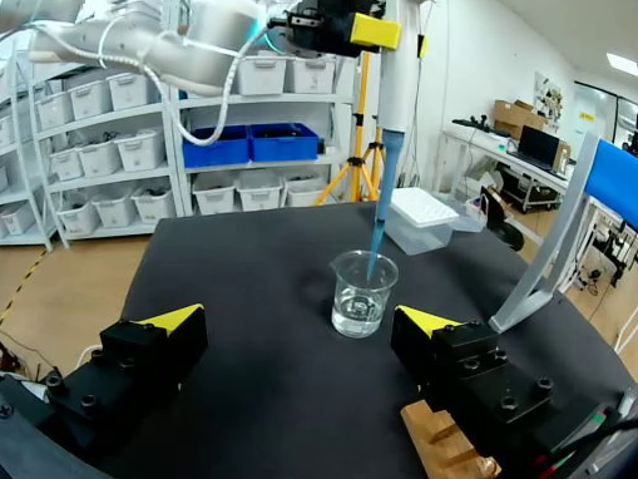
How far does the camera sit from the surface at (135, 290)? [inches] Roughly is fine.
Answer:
12
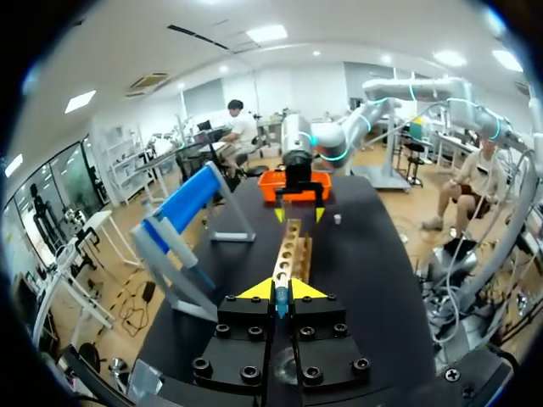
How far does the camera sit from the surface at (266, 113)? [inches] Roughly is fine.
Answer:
187
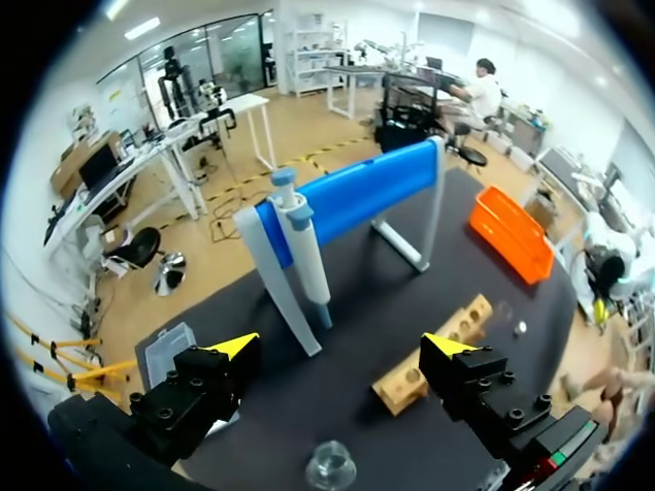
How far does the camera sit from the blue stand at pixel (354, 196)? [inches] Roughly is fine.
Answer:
9
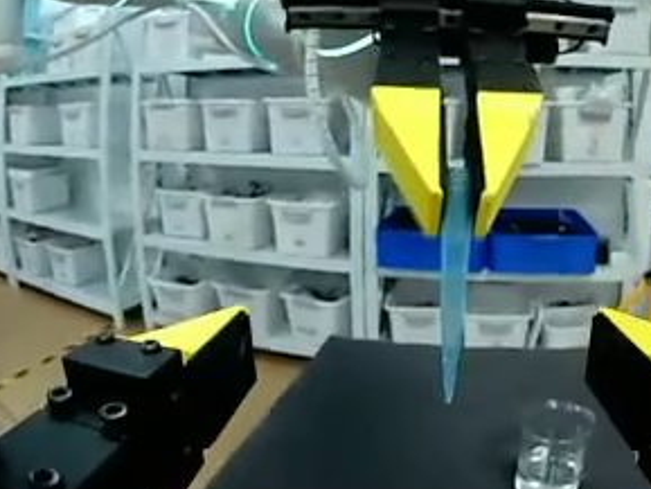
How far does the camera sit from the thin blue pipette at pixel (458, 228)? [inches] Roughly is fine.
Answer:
5
